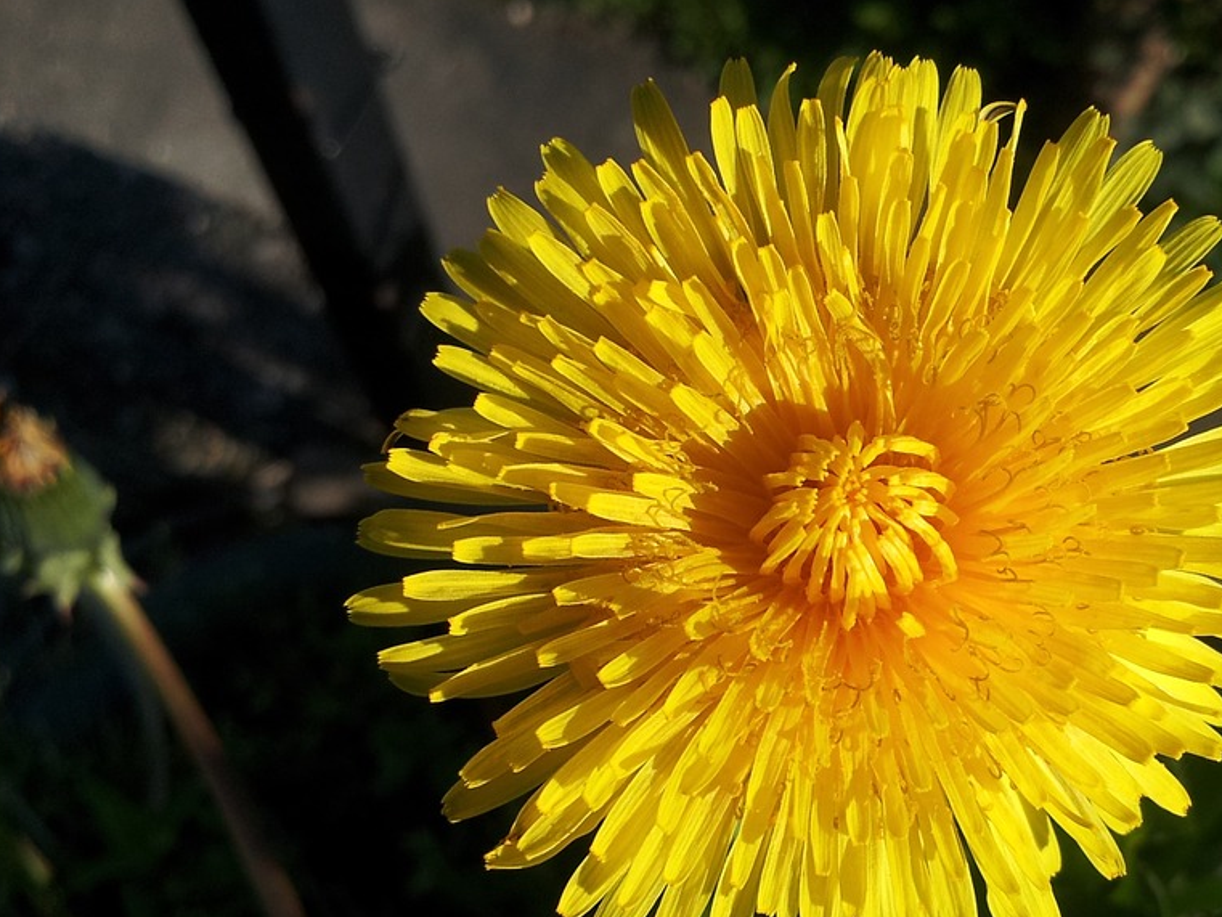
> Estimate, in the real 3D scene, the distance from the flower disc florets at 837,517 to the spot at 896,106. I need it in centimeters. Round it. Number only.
2
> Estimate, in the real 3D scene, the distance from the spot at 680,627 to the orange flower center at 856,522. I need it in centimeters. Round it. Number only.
1
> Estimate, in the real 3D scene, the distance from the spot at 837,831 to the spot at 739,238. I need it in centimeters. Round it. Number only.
3
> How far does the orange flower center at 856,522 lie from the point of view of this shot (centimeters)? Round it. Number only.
11
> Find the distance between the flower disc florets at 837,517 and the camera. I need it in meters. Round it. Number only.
0.11
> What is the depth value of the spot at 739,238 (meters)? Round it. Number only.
0.11
